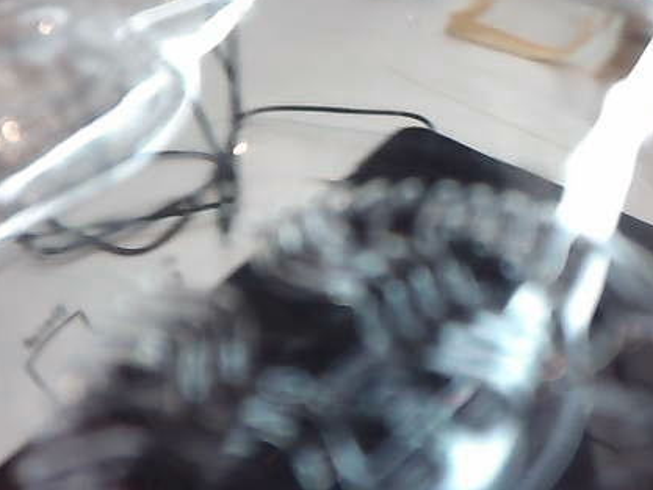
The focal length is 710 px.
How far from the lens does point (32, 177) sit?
37.2 centimetres

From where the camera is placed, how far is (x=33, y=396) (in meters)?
0.280

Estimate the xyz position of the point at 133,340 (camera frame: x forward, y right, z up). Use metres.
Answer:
(0.300, -0.079, -0.039)

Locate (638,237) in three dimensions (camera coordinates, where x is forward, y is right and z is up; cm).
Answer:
(35.3, 15.9, 0.4)

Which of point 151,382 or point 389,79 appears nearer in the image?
point 151,382

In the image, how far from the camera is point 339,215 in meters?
0.354

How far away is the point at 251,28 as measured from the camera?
0.497 m

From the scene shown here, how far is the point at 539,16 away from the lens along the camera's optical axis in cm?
53.7

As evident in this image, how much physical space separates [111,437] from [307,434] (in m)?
0.070

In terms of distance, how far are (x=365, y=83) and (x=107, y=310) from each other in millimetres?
228

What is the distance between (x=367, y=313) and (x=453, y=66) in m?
0.239

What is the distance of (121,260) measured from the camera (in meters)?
0.333

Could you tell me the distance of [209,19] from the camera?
1.649ft

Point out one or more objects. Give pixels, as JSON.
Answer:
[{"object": "clear cup", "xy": [386, 320]}, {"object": "black cable", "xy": [229, 171]}]

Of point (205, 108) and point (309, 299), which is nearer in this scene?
point (309, 299)

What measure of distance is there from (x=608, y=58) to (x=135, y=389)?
397 millimetres

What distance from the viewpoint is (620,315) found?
31.0 centimetres
